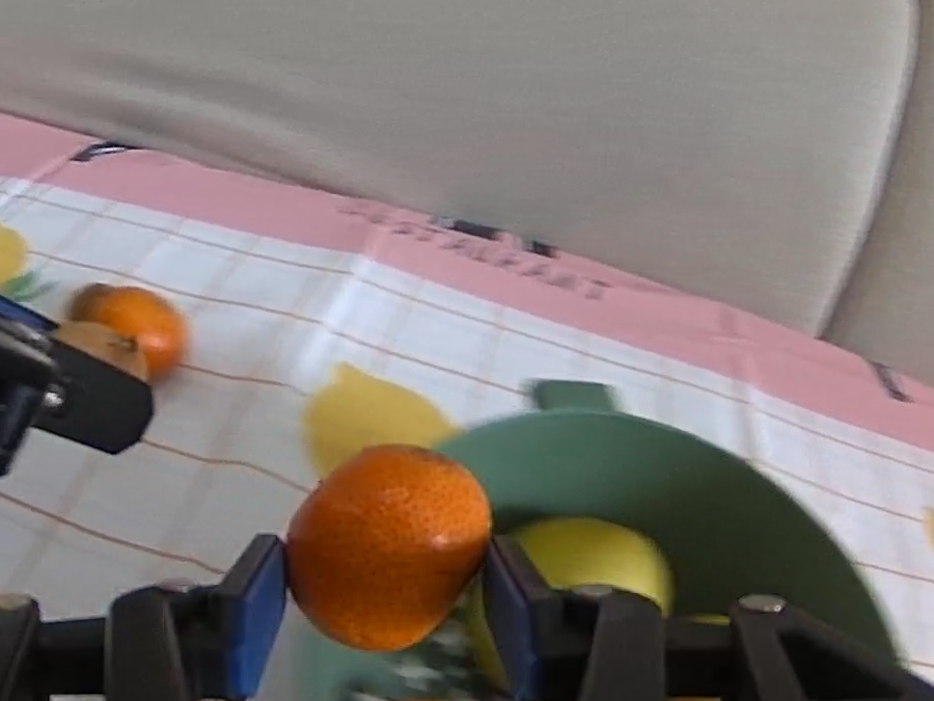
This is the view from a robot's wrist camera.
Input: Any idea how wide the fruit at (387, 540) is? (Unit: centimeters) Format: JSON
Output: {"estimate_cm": 3.3}
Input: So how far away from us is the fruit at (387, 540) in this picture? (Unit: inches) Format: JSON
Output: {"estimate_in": 5.2}
